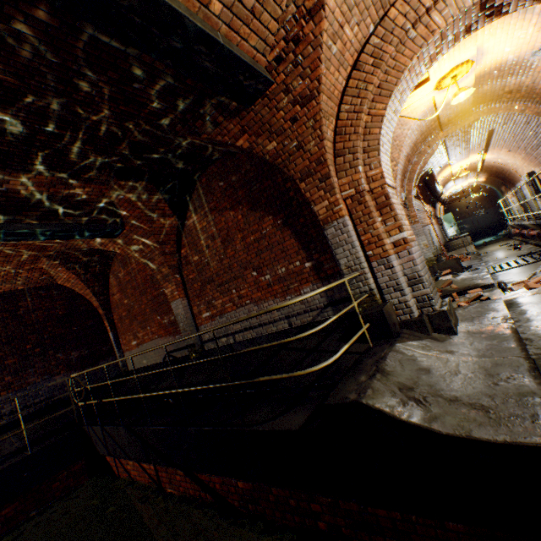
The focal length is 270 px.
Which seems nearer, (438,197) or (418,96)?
(418,96)

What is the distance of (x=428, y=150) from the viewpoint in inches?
362

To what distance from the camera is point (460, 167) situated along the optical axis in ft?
48.1

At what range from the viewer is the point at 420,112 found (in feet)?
22.9

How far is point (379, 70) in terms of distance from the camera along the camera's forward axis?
13.0ft

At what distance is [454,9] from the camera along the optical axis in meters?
3.50

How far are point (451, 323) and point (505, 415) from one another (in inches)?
78.8

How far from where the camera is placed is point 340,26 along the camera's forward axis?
140 inches

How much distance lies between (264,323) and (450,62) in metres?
6.49

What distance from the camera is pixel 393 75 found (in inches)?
157

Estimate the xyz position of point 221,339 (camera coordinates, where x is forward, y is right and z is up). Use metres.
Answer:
(6.90, -1.24, -1.76)

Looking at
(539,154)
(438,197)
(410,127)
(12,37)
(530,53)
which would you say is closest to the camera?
(12,37)

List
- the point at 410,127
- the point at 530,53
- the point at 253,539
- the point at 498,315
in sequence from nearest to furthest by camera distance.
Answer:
1. the point at 253,539
2. the point at 498,315
3. the point at 530,53
4. the point at 410,127

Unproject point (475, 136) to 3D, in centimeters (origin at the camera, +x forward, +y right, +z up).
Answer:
(1075, 815, 532)

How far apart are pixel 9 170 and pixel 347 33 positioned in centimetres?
547

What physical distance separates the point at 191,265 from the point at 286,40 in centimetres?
520

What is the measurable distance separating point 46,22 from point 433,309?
5.63 metres

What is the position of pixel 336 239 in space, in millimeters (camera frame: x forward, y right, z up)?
(4590, 1112, 524)

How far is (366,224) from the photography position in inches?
172

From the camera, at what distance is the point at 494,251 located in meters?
13.0

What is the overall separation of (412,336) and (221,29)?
4.57m

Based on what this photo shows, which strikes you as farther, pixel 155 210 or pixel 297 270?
pixel 155 210
